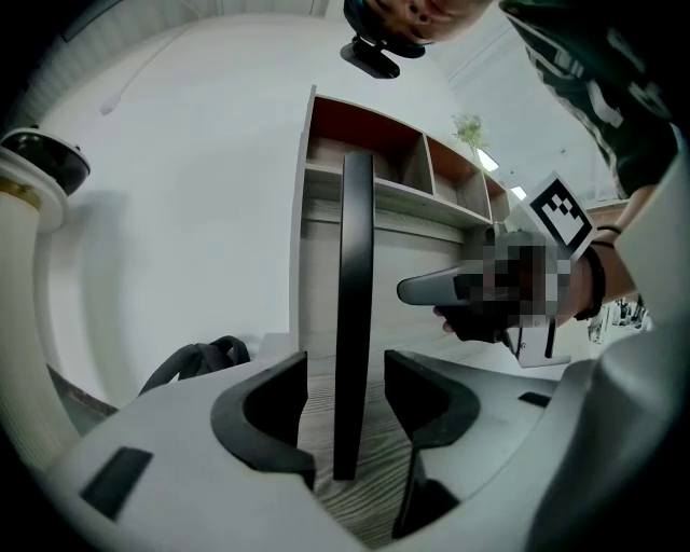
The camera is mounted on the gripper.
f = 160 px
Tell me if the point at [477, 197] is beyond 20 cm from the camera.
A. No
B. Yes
B

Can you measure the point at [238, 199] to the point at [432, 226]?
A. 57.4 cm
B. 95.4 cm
A

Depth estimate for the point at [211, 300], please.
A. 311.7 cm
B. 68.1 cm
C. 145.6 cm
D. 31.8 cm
D

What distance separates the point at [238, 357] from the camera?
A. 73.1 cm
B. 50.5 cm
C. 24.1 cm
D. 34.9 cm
C

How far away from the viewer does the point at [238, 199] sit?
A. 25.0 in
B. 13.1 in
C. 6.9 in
B

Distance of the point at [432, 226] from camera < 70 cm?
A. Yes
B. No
A

